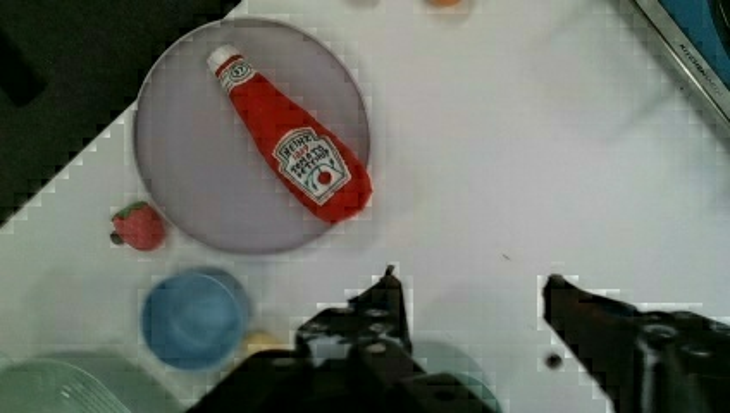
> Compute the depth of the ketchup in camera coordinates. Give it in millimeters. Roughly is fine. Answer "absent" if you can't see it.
495 mm
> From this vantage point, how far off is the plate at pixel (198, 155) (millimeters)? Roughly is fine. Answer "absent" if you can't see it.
553 mm
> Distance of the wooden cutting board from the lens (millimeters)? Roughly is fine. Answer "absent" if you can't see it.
absent
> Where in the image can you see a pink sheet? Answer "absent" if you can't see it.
absent
